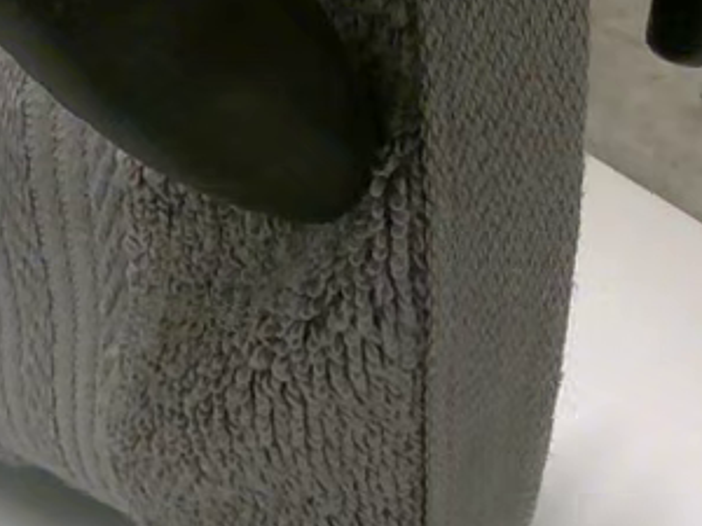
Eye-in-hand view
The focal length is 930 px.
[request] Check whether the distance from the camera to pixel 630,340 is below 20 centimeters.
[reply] no
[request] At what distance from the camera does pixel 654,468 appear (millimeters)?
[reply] 383 millimeters
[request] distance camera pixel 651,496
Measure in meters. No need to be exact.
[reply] 0.37 meters
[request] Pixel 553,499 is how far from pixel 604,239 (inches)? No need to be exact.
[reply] 9 inches
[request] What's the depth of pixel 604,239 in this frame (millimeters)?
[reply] 548 millimeters
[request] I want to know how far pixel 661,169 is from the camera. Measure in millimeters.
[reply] 647 millimeters
